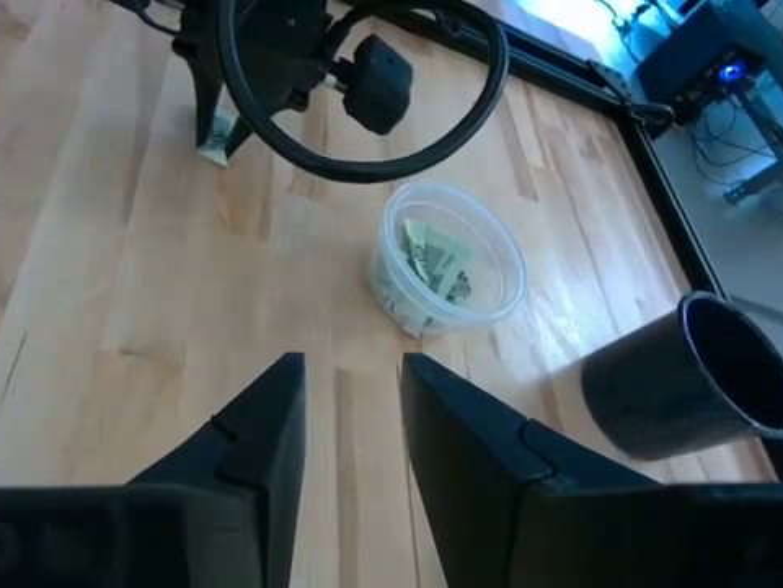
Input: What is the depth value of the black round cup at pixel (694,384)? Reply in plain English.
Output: It's 12.6 inches away.
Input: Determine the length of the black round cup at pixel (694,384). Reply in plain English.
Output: 4.9 inches end to end.
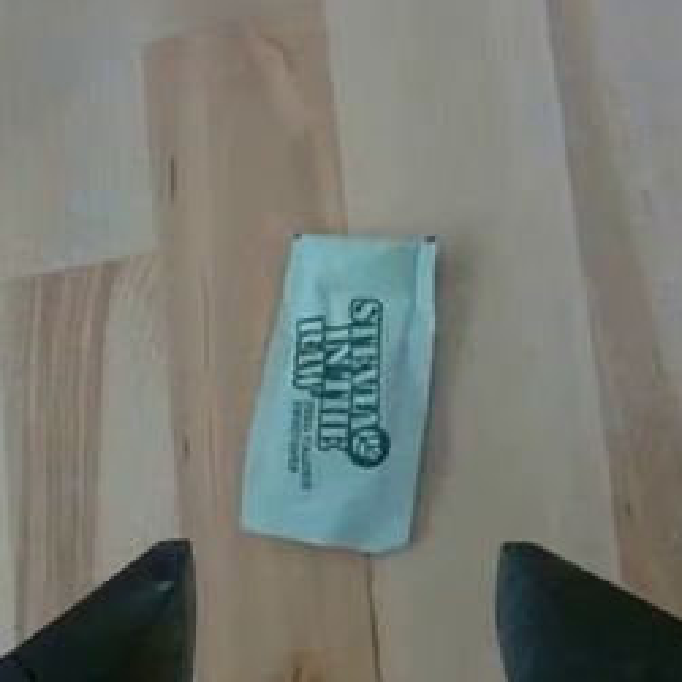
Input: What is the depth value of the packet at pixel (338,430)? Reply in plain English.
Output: It's 6.9 inches away.
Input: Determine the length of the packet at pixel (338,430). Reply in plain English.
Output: 2.5 inches end to end.
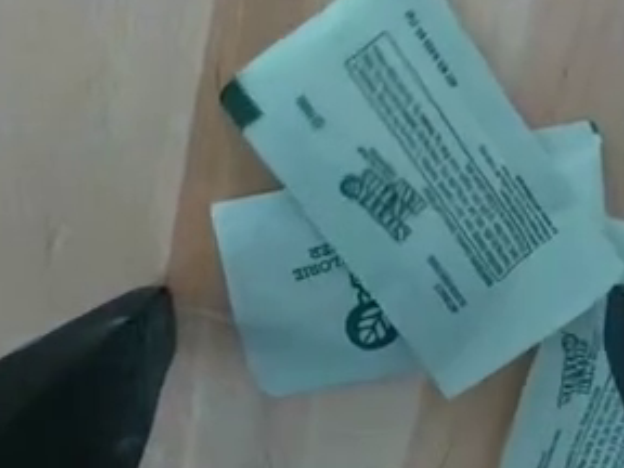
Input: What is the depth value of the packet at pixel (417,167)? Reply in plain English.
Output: It's 4.1 inches away.
